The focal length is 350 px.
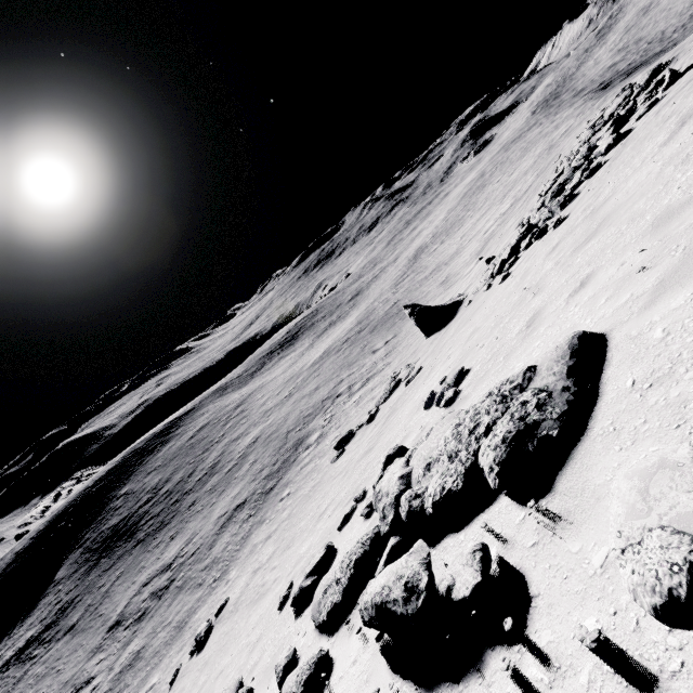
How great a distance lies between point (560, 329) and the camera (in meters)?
4.96

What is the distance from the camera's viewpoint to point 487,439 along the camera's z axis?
3.70 meters

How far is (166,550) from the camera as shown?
2581 cm

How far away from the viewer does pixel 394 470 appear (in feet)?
18.9

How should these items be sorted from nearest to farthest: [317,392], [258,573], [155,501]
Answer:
[258,573], [317,392], [155,501]

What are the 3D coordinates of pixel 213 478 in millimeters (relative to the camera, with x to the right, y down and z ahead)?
(-11532, 11438, 30125)

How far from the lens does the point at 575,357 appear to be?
142 inches

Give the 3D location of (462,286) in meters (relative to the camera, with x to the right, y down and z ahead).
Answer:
(7.53, -3.89, 22.41)

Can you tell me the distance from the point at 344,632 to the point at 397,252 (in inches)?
2862

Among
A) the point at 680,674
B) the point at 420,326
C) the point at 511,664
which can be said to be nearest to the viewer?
the point at 680,674

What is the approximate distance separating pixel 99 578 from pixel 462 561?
133 feet

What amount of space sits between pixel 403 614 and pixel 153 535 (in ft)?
114

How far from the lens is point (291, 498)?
16875mm

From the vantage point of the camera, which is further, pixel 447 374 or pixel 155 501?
pixel 155 501

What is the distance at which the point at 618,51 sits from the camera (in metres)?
72.9

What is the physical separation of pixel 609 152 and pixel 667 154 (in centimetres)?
725

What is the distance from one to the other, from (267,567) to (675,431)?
1355cm

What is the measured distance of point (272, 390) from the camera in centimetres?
4059

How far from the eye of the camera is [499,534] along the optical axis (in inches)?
120

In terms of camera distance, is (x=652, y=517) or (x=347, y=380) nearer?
(x=652, y=517)

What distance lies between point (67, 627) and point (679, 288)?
41.4m

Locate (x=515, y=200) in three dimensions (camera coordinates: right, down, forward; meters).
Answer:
(14.64, -12.58, 29.94)

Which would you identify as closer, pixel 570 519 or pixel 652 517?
pixel 652 517
